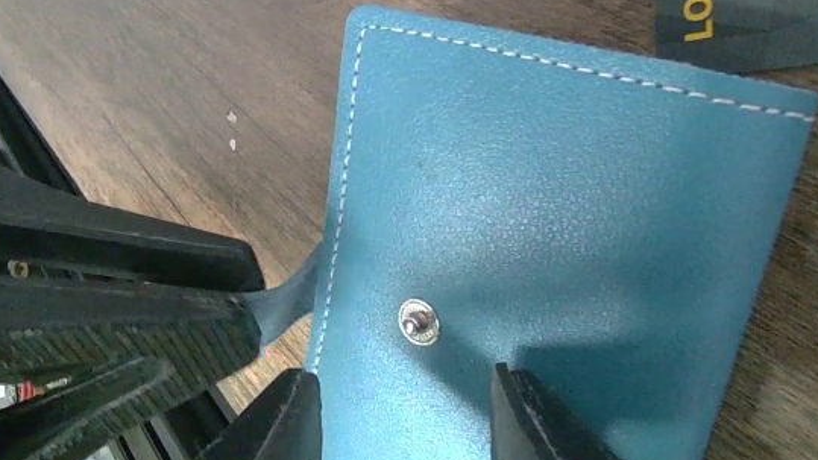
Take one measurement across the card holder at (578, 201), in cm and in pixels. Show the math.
Actual size ≈ 7.2 cm
Edges: (319, 267), (738, 345)
Size in the image = √((738 - 319)² + (345 - 267)²) = 426 px
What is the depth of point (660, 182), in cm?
7.7
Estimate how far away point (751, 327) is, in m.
0.088
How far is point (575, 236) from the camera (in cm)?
8.4
